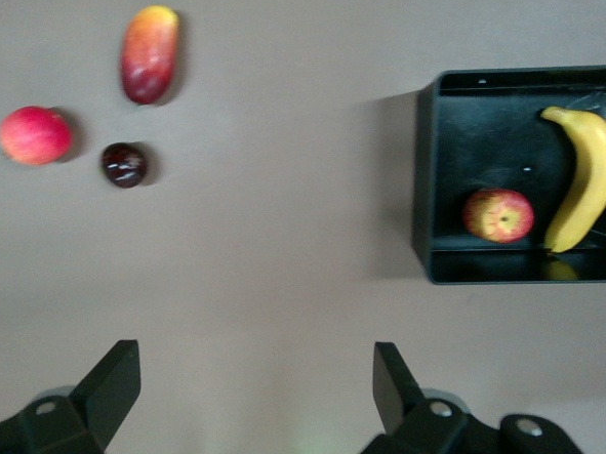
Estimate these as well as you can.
(1) Tell me whether the hand should shift up or down, as the wrist camera sees it, to point at the small dark round fruit @ [124, 162].
Solution: Up
(2) In the wrist image, what vertical offset does the mango @ [149, 48] have from the end effector's pointing axis in inches?
Solution: Up by 9.1 inches
(3) Right or left: which way to slide the gripper toward the small dark round fruit @ [124, 162]?
Solution: Left
(4) How far is the apple @ [497, 213] from the tool's pointing line, up or down, in the wrist camera image in inches?
Solution: Up by 1.3 inches
(5) Forward distance along the approach axis, fingertips to the small dark round fruit @ [124, 162] in inches?
Solution: 13.9 inches
(6) how far till the fingertips are even with the apple @ [497, 213]
In inches, please.
Solution: 12.7 inches
(7) What lateral offset do the fingertips have to make up to be aligned with the apple @ [497, 213] in inches?
Solution: Right by 10.8 inches
